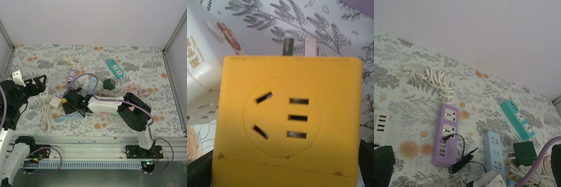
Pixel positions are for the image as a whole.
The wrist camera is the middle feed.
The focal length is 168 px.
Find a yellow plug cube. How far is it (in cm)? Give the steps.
Location: (287, 120)
Opposite edges: (217, 121), (359, 123)
Span in pixels = sqrt((359 - 217)**2 + (123 - 121)**2) = 142 px
Actual span ~ 5.6 cm
Depth = focal length * actual span / span in pixels = 168 * 5.6 / 142 = 6.6 cm
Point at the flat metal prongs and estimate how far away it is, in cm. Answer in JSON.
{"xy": [310, 46], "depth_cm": 11.7}
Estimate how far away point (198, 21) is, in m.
0.082
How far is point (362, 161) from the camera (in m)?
0.095
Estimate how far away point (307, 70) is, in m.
0.063
